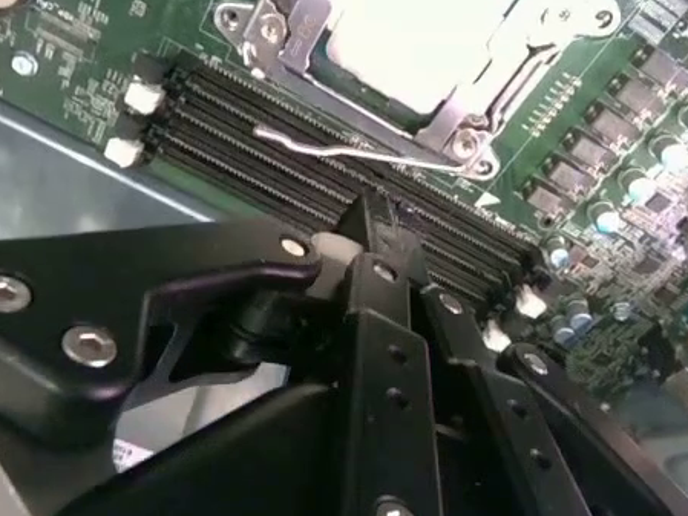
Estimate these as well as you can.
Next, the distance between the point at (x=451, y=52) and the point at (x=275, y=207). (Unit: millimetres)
80 mm
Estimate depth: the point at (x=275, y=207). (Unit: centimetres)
21.6 cm
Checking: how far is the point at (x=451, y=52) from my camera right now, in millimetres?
177 mm
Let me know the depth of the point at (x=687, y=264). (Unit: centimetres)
22.1 cm
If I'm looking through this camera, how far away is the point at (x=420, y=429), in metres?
0.078 m
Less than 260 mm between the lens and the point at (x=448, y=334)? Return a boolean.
True
